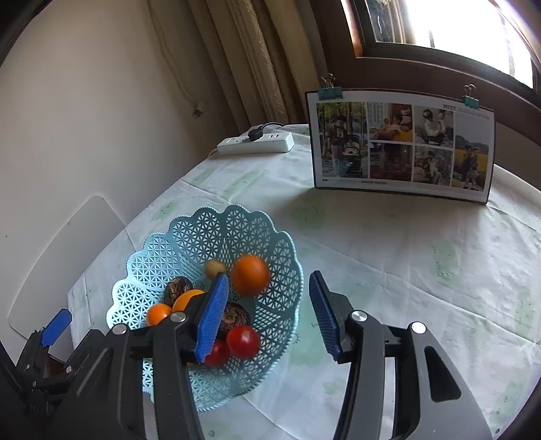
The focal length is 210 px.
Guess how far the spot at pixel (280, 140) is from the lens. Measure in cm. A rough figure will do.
40cm
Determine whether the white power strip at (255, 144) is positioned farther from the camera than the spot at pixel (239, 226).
Yes
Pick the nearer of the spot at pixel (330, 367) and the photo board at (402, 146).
The spot at pixel (330, 367)
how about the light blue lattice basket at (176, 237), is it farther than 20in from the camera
No
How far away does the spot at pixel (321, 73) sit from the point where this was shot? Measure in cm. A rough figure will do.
57cm
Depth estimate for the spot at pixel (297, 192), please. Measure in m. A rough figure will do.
0.31m
